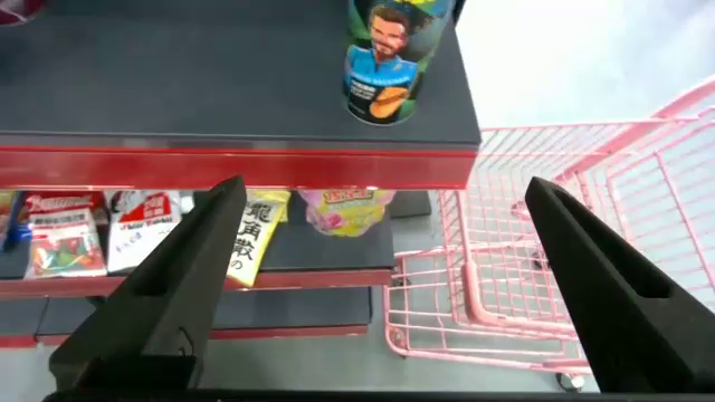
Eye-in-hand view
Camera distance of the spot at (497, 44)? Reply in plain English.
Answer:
Relative to the camera, the spot at (497, 44) sits at a depth of 71.0in.
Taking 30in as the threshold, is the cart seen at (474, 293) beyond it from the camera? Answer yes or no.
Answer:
No
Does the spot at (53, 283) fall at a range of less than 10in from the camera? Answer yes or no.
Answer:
No
